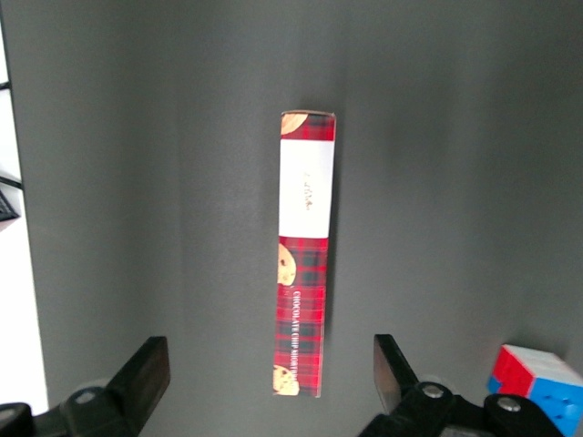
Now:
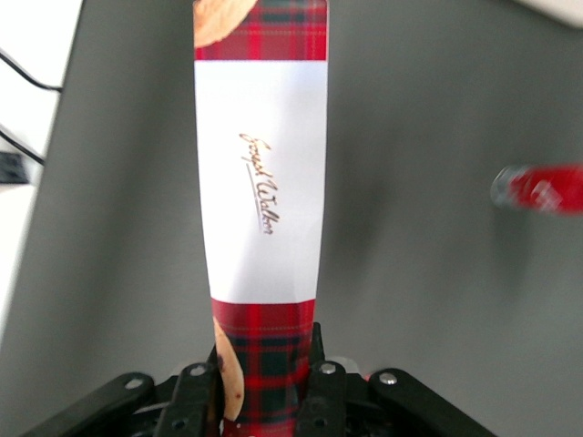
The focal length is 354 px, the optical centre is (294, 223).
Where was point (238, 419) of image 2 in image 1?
moved
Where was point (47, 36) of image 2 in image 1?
out of view
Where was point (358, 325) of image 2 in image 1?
[455, 307]
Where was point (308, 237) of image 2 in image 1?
moved
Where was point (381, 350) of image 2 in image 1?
[491, 334]
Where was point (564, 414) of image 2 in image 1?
out of view
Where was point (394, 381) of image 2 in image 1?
on the gripper
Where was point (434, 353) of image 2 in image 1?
[568, 326]
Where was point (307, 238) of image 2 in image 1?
moved
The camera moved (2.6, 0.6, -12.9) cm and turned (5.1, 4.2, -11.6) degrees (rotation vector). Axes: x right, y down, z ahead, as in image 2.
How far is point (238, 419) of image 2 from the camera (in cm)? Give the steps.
Same point in image 1: it moved, so can't triangulate
Estimated depth ≈ 11.9 cm
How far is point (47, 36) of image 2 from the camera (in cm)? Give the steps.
Same point in image 1: out of view, so can't triangulate
Estimated depth ≈ 44.7 cm
